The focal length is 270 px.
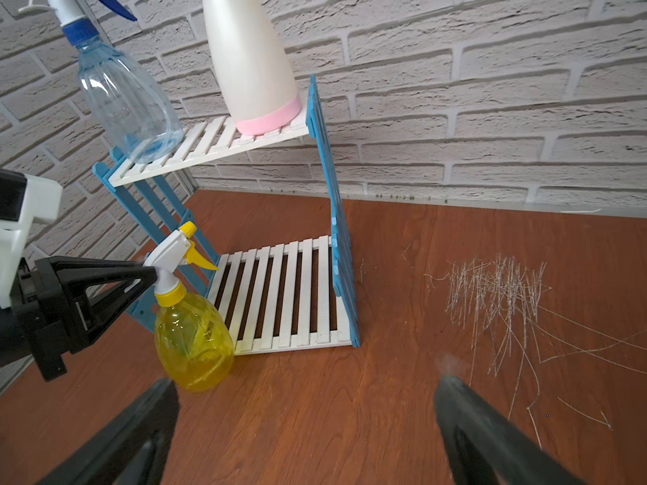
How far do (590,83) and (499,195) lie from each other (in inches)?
7.70

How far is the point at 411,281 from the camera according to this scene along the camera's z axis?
47.2cm

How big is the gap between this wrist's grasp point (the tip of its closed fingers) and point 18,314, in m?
0.231

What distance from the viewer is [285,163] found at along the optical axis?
704mm

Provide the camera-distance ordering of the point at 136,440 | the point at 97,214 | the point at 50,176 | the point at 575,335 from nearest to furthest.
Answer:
the point at 136,440 → the point at 575,335 → the point at 50,176 → the point at 97,214

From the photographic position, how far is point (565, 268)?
429 mm

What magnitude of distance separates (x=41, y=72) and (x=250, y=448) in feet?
2.665

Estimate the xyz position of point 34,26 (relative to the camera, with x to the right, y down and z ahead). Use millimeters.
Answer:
(-608, -425, 530)

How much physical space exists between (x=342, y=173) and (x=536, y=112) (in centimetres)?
36.0

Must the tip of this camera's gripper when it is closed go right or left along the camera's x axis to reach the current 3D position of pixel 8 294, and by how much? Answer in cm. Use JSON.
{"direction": "left", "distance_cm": 23.2}

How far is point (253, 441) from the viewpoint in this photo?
1.200ft

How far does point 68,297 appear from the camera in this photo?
0.685ft

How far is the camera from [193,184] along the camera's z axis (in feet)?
2.960

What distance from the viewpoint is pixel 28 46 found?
52.5 centimetres

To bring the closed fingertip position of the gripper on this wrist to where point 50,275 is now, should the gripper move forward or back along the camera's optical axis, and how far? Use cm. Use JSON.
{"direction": "forward", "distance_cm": 11.5}

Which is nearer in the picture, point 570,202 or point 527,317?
point 527,317

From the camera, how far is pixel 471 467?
0.085 m

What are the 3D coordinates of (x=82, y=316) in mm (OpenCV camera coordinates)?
(-211, 60, 227)

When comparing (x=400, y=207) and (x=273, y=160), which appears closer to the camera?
(x=400, y=207)

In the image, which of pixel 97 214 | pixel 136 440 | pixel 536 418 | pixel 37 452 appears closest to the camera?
pixel 136 440

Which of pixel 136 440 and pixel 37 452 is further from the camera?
pixel 37 452

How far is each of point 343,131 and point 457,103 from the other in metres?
0.213

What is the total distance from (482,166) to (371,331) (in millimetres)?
353

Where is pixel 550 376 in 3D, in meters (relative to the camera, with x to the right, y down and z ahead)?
(0.271, 0.150, 0.346)

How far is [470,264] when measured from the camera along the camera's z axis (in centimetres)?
46.8

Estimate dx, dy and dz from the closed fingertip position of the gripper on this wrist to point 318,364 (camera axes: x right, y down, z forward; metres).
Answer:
(-0.005, 0.123, 0.320)

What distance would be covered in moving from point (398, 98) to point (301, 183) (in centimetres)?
32.1
